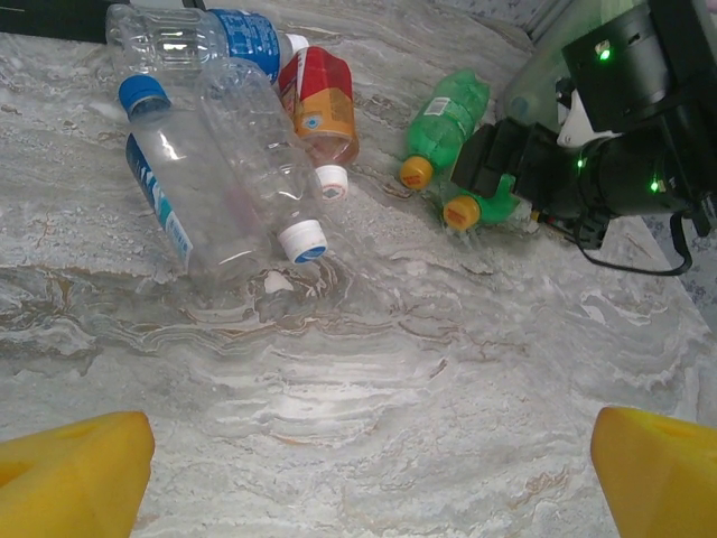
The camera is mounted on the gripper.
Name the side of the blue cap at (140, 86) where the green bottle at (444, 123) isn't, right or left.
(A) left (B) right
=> (A) left
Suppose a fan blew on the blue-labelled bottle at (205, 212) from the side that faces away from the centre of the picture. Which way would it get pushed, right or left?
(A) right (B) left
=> (A) right
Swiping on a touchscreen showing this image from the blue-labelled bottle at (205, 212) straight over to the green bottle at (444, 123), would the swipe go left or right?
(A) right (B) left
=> (A) right
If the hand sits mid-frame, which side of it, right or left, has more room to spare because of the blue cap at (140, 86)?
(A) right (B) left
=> (A) right
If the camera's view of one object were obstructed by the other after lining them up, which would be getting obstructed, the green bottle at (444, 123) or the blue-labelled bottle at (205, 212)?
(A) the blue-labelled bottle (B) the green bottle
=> (B) the green bottle
